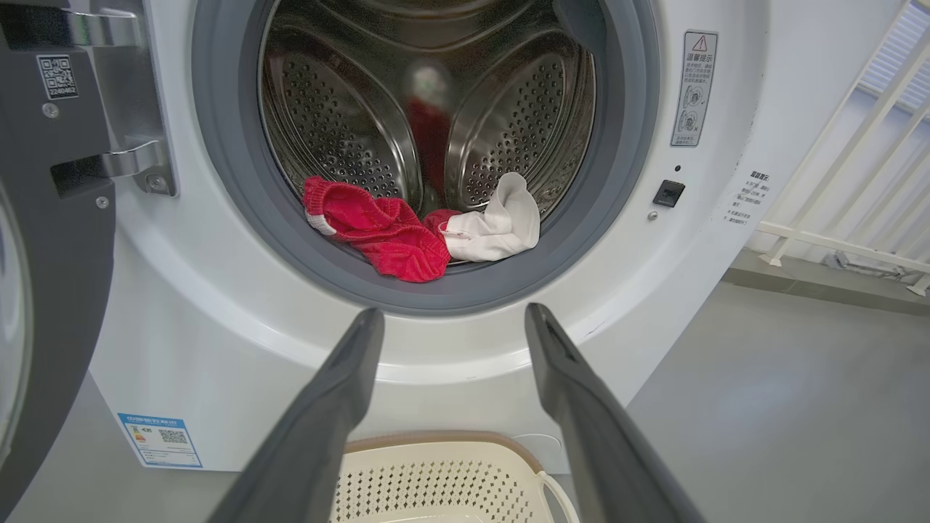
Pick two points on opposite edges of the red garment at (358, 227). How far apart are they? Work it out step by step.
True size ≈ 13.4 cm
Endpoints: (307, 214), (447, 250)
Apparent size = sqrt((447 - 307)^2 + (250 - 214)^2) = 145 px
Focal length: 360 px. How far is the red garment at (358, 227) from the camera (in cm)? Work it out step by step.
Depth = focal length * true size / apparent size = 360 * 13.4 / 145 = 33.3 cm
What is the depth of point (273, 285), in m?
0.287
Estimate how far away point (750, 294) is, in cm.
114.5
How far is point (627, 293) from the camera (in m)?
0.331
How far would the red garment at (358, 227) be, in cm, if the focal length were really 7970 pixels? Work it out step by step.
Depth = focal length * true size / apparent size = 7970 * 13.4 / 145 = 736.5 cm
